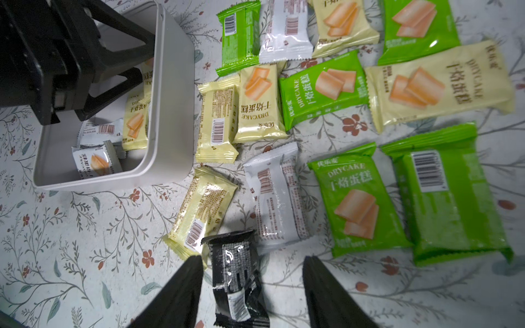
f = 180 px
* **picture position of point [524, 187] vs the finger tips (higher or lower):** higher
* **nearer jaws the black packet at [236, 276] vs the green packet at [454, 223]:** the black packet
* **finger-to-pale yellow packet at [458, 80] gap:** 7.1 inches
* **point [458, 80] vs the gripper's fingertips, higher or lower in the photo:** higher
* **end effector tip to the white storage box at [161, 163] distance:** 5.0 inches
